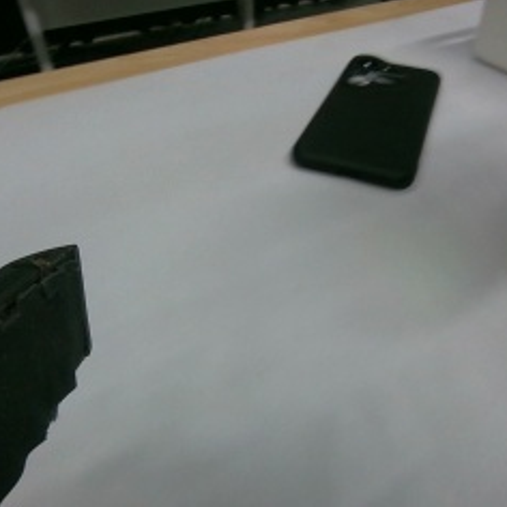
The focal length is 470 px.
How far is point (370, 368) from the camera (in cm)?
19.3
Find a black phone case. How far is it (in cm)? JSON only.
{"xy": [361, 136], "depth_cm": 30.4}
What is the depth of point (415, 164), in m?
0.286
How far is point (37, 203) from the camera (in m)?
0.266
